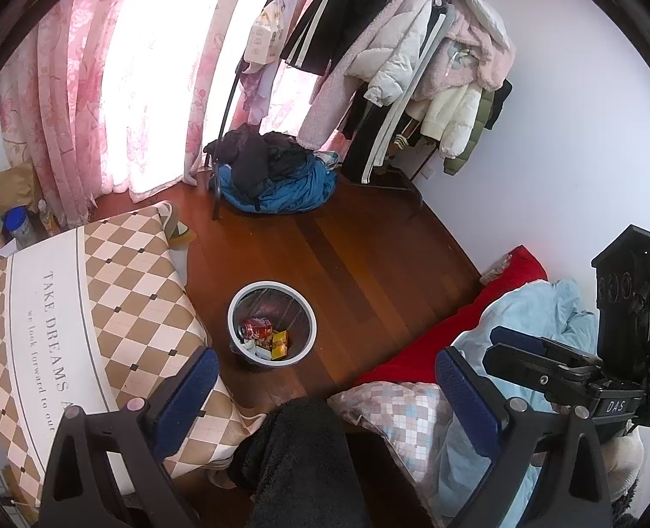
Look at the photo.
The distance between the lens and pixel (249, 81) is 84.5 cm.
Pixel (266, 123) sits 129.5 cm from the camera.
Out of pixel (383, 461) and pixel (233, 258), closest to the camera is pixel (383, 461).
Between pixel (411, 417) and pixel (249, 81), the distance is 122.0 cm.
